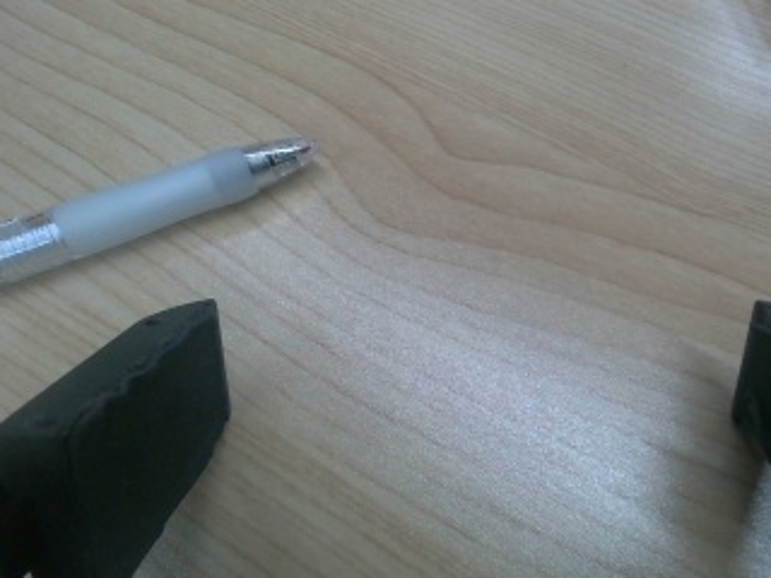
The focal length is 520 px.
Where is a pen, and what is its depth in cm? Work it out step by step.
Position in the image: (3, 254)
Opposite edges: (106, 192), (124, 242)
Span in the image = sqrt((124 - 106)^2 + (242 - 192)^2) = 53 px
Physical span: about 1.1 cm
Depth = focal length * physical span / span in the image = 520 * 1.1 / 53 = 10.8 cm
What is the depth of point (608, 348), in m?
0.10
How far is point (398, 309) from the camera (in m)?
0.11
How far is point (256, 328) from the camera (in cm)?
10.4
